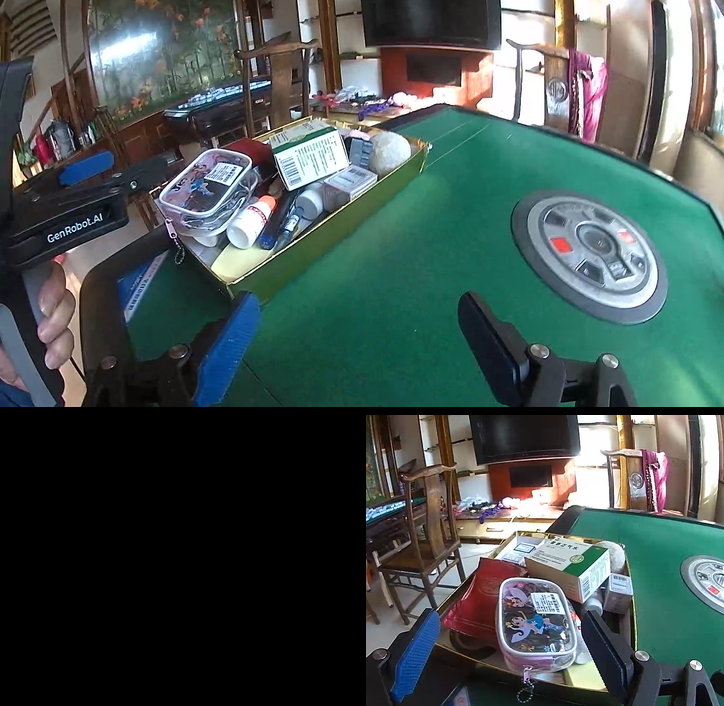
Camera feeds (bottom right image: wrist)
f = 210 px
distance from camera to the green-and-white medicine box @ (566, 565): 248 millimeters
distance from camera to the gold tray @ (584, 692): 157 millimeters
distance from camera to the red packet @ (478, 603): 214 millimeters
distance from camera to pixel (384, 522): 1128 millimeters
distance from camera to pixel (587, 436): 1976 millimeters
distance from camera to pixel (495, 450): 2173 millimeters
